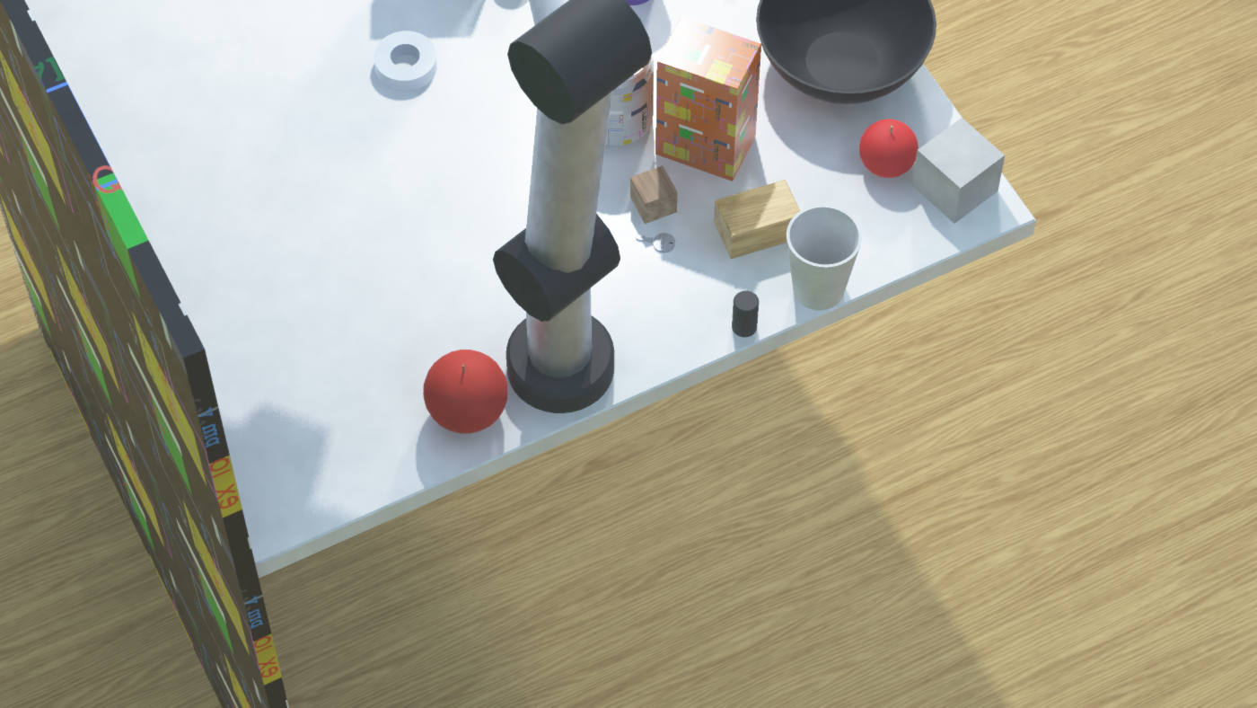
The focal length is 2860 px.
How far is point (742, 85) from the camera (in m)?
2.884
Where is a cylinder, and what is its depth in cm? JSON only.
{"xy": [745, 314], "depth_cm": 286.5}
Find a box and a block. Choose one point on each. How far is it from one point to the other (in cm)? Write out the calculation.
Box: pixel (707, 98), depth ~ 290.5 cm
Block: pixel (755, 218), depth ~ 293.0 cm
Gap across the image ~ 13.1 cm
Depth gap = 293.0 - 290.5 = 2.5 cm
Straight-line distance = sqrt(gap across the image**2 + depth gap**2) = sqrt(13.1**2 + 2.5**2) = 13.3 cm
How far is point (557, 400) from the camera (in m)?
2.830
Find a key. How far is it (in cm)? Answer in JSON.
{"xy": [660, 242], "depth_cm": 296.2}
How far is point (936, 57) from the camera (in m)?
4.178
